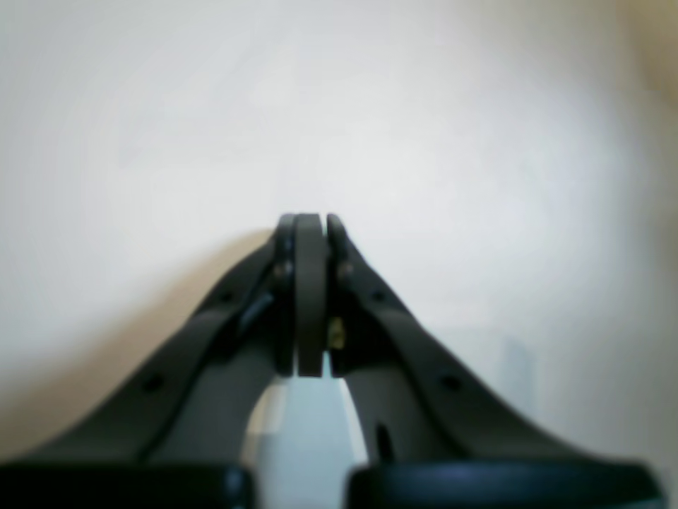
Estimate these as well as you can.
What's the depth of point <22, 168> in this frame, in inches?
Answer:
approximately 4.9 inches
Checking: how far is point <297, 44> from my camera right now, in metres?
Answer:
approximately 0.131 metres
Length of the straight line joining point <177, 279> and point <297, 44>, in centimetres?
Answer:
approximately 9.0 centimetres
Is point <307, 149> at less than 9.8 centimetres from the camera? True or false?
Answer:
false
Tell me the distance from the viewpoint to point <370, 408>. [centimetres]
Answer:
approximately 8.6 centimetres
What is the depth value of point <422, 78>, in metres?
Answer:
approximately 0.132 metres
